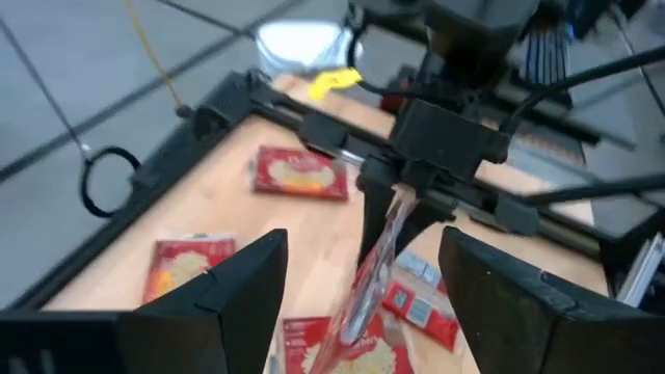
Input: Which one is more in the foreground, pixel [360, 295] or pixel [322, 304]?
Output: pixel [360, 295]
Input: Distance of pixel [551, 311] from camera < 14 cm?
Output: yes
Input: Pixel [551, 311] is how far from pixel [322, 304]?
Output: 41.5 cm
